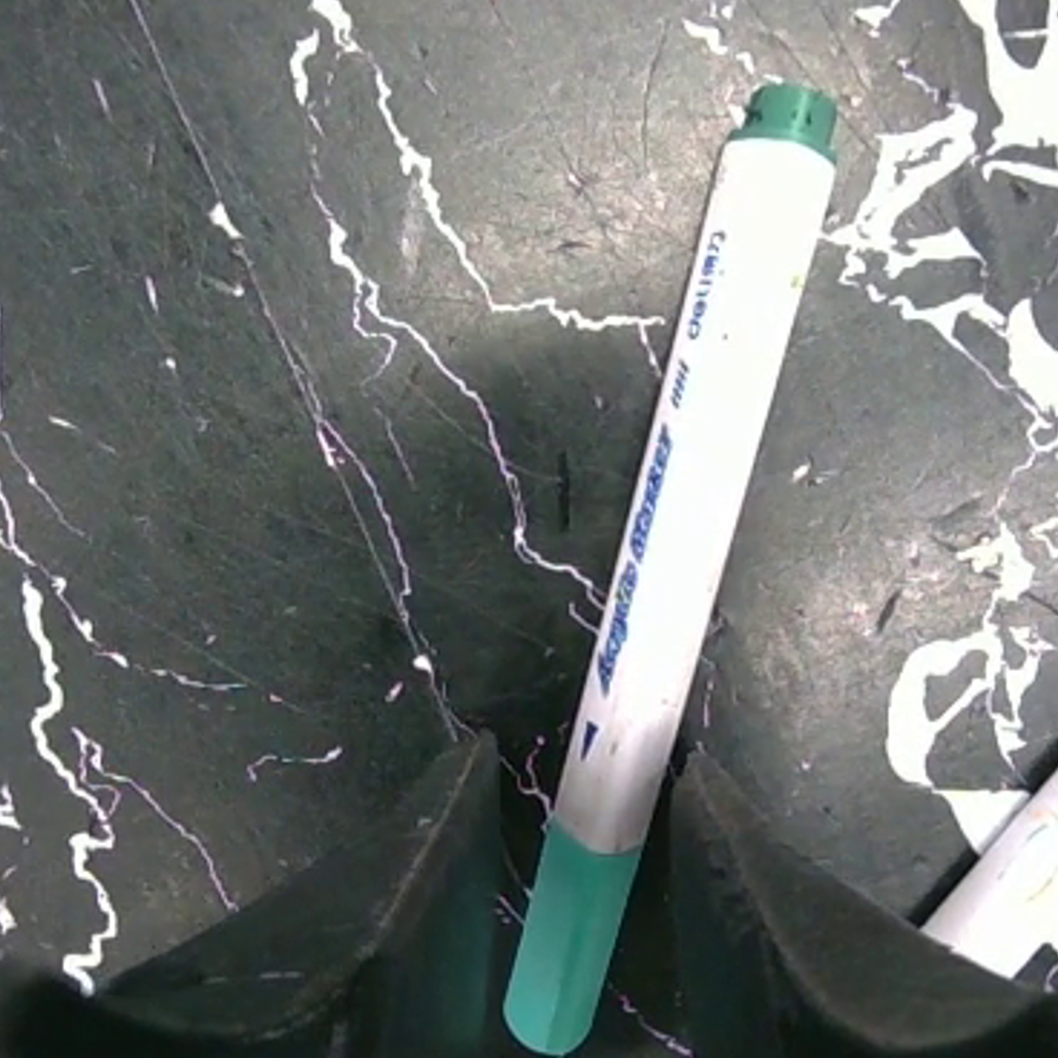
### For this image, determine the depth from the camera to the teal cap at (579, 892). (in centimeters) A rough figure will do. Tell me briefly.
15 cm.

